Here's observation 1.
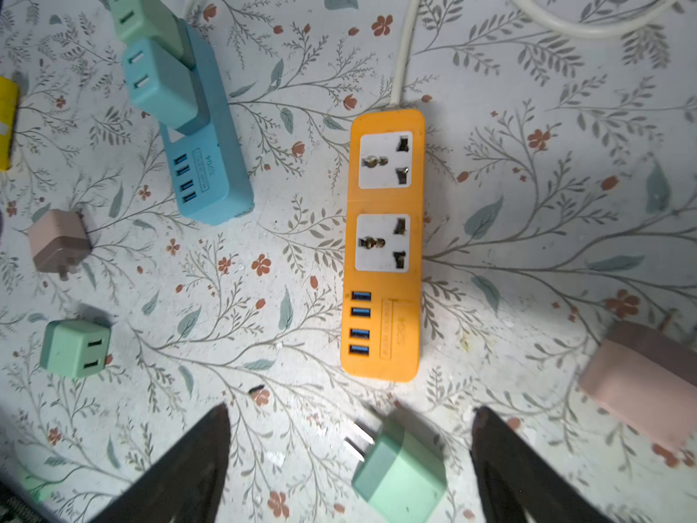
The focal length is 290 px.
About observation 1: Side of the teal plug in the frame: left.
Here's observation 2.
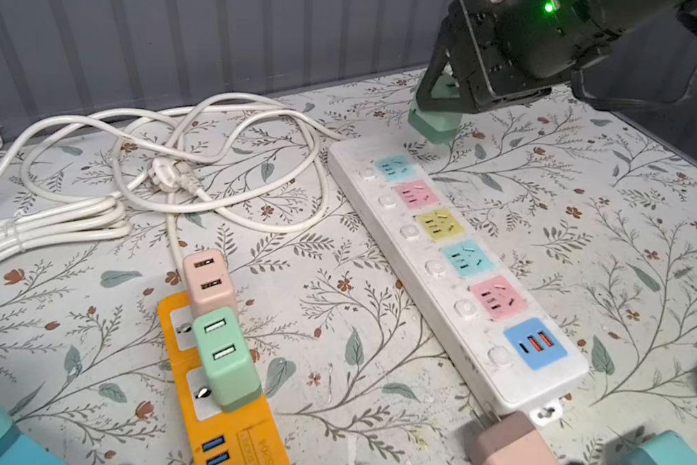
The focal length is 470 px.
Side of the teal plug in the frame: left.
